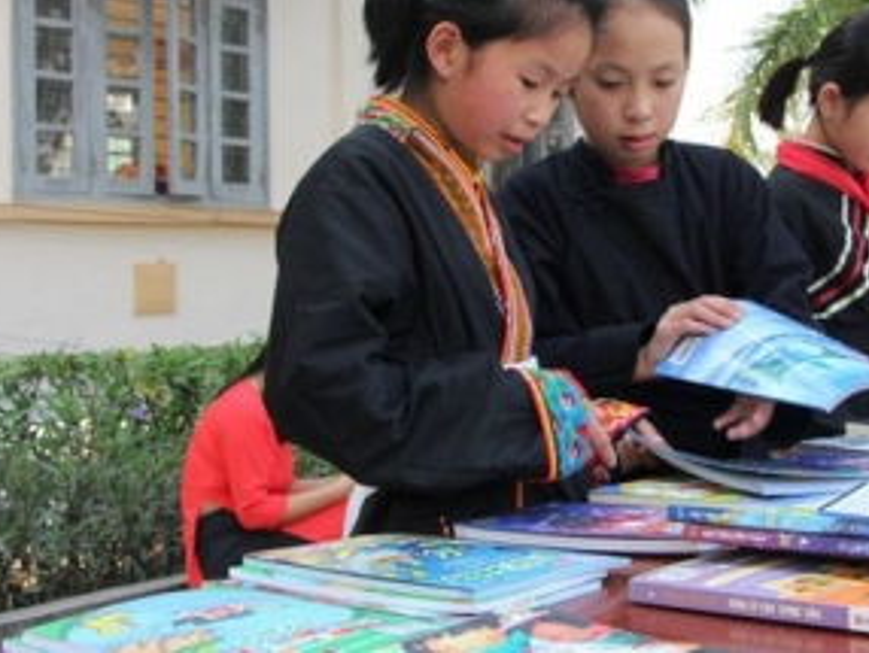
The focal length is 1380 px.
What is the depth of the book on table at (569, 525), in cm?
123.5
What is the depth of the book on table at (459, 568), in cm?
109.7
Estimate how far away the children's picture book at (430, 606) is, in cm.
105.2
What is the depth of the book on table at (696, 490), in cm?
138.3
